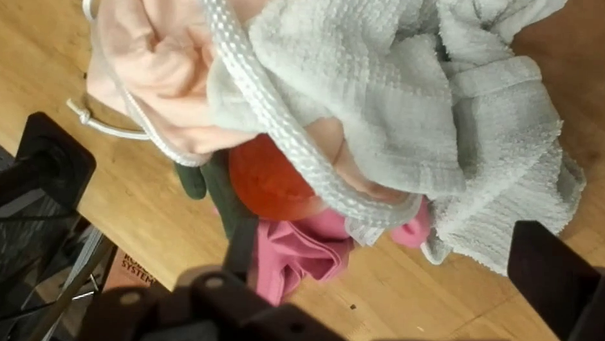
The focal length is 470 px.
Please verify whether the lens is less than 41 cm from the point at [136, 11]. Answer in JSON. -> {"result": true}
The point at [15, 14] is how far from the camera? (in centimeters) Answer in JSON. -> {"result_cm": 39.8}
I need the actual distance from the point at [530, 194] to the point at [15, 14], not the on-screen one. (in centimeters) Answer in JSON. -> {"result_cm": 41.7}
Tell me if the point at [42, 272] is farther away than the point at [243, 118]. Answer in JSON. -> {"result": true}
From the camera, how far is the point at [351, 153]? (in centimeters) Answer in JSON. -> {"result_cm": 21.0}
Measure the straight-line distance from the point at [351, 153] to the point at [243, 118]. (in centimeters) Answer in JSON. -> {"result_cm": 5.0}
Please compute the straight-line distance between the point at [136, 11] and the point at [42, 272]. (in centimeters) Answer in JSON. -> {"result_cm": 191.3}
